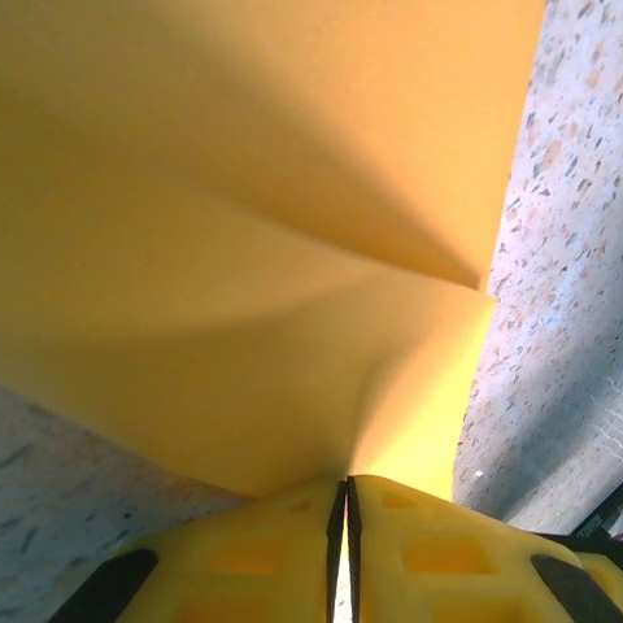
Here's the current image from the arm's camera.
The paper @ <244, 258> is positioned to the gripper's left.
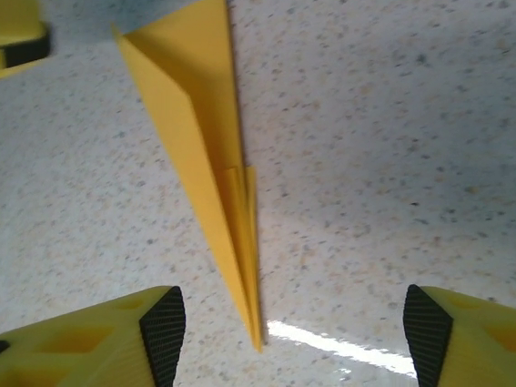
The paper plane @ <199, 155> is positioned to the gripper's left.
